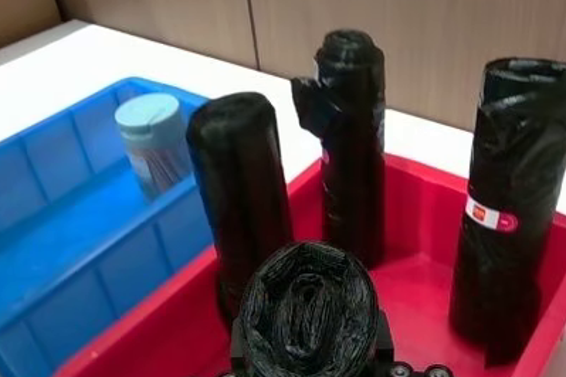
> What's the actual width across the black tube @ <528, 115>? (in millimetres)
42 mm.
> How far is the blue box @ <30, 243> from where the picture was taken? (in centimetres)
43.7 cm.
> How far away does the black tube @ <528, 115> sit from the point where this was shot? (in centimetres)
24.7 cm.
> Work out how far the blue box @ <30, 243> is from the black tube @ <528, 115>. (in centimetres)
37.5 cm.
